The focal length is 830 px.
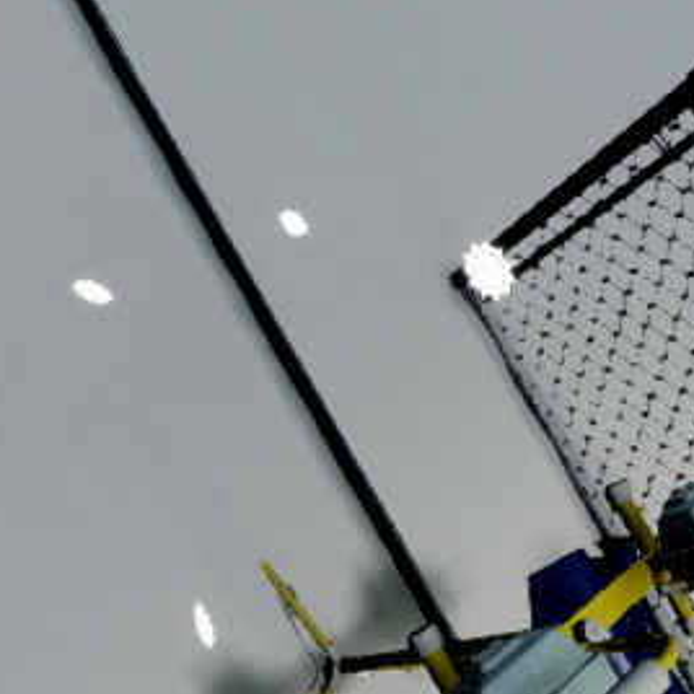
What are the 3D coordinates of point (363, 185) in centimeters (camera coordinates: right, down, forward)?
(9, -71, 389)

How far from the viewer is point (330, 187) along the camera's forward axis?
12.5 ft

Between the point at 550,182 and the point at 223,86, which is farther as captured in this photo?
the point at 550,182

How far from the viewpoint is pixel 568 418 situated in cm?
391

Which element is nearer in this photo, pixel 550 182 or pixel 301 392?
pixel 301 392

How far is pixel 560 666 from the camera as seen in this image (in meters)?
1.50

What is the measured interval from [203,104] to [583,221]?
1.66m

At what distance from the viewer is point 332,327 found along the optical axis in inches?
139

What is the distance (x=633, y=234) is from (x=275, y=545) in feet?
9.03

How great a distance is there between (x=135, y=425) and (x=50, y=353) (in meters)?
0.40

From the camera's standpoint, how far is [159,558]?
9.69 ft

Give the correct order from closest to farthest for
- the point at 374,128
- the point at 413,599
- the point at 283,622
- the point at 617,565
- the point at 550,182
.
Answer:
the point at 283,622
the point at 413,599
the point at 617,565
the point at 374,128
the point at 550,182

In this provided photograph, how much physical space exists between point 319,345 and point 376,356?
28cm

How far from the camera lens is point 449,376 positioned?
3684 mm

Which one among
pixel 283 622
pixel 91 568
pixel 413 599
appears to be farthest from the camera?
pixel 413 599

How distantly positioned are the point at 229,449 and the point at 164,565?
525mm

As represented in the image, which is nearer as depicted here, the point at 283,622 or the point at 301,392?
the point at 283,622

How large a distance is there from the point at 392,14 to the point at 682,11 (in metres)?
2.51

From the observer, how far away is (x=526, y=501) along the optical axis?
3612 millimetres

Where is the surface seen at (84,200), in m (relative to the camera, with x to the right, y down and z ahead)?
(-1.02, -0.55, 3.39)

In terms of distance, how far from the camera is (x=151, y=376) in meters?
3.23

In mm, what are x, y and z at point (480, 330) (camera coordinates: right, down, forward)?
(628, -59, 3871)

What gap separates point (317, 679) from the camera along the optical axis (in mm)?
3007
